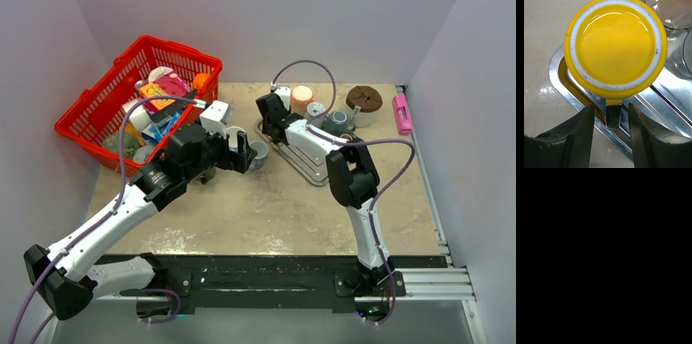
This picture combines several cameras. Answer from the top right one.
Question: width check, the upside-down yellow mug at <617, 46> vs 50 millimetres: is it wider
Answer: yep

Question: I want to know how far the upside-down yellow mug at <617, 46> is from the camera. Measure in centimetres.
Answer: That's 11.6 centimetres.

